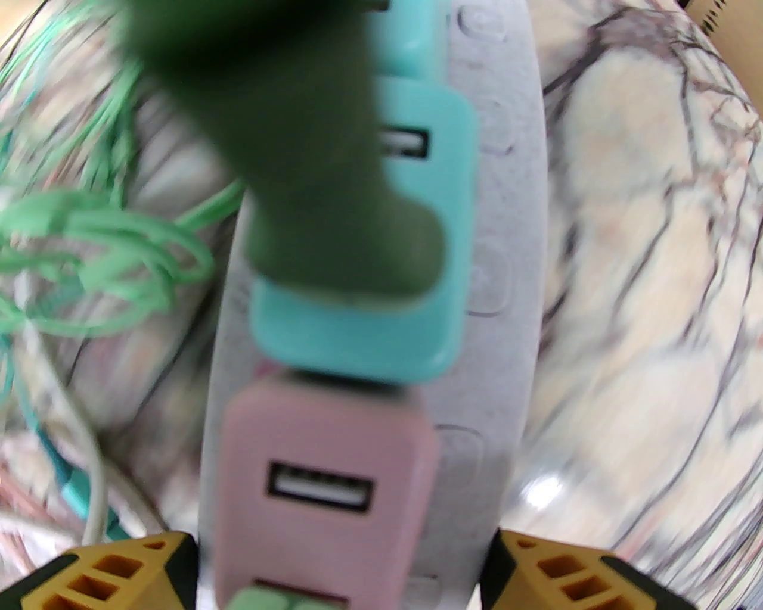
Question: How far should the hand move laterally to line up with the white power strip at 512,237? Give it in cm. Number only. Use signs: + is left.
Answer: -3.3

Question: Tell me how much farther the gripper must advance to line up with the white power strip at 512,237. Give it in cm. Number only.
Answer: 2.0

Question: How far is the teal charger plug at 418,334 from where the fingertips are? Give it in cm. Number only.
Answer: 5.5

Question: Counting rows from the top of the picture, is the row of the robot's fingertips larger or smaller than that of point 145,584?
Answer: Smaller

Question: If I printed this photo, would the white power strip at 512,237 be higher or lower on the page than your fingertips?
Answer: Higher

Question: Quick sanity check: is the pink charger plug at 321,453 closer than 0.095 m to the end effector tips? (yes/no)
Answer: Yes

